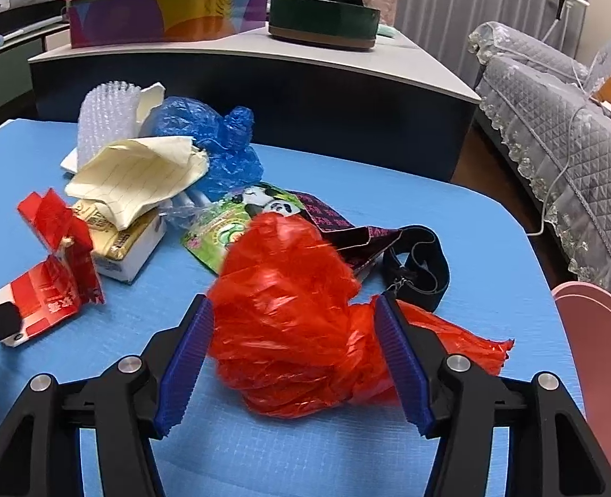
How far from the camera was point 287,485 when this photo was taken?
0.119 metres

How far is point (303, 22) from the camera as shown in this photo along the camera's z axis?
30.5 cm

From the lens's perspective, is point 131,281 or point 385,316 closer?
point 385,316

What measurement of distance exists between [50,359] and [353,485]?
172 mm

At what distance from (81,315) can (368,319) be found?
0.164m

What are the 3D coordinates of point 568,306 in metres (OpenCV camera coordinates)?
(0.313, 0.077, 0.293)

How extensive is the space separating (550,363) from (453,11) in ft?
7.039

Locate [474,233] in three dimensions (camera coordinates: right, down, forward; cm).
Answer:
(15.4, -1.1, 26.9)

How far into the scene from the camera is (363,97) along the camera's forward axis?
28.0 cm

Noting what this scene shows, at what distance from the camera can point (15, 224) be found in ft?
0.654

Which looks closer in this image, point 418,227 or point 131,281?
point 131,281

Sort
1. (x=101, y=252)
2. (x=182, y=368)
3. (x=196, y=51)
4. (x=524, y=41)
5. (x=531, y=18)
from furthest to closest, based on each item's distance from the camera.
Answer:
(x=531, y=18) → (x=524, y=41) → (x=196, y=51) → (x=101, y=252) → (x=182, y=368)

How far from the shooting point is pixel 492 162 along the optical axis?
1.180 metres

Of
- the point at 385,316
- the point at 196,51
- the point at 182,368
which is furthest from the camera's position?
the point at 196,51

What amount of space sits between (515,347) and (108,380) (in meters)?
0.228

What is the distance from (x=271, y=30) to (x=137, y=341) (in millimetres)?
371

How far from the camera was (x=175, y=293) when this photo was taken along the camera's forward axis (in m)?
0.187

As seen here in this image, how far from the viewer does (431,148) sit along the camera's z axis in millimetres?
303

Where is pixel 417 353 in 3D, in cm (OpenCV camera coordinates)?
(3.1, 2.9, 8.3)

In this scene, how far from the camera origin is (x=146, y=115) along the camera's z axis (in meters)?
0.226

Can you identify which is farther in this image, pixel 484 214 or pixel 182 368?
pixel 484 214

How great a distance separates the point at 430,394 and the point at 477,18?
2283 millimetres

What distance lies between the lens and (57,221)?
0.130 metres
